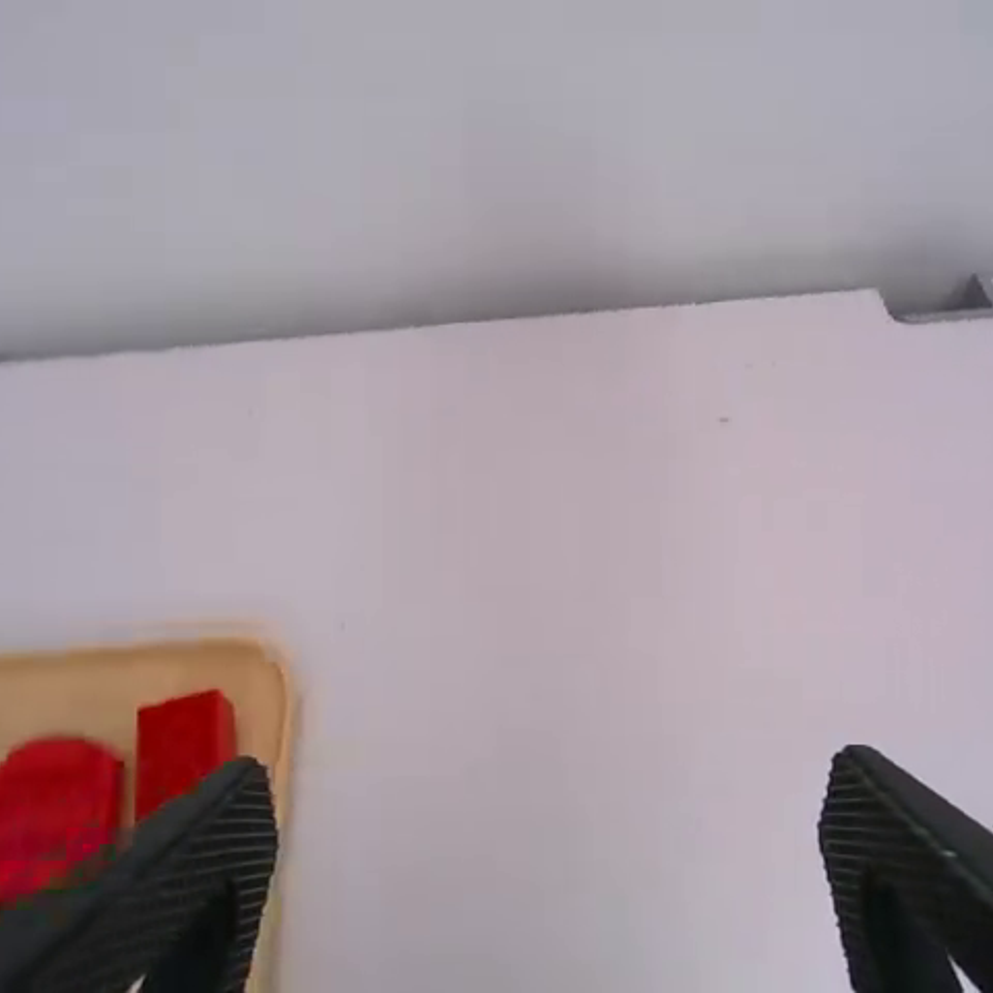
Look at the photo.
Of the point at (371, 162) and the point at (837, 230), the point at (371, 162) is higher.
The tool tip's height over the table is 22.3 centimetres.
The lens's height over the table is 32.1 centimetres.
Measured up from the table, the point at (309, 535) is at 0.0 centimetres.
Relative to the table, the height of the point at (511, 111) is 10.8 centimetres.
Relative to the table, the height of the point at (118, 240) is 5.4 centimetres.
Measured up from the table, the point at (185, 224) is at 6.0 centimetres.
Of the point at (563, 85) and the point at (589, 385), the point at (563, 85) is higher.
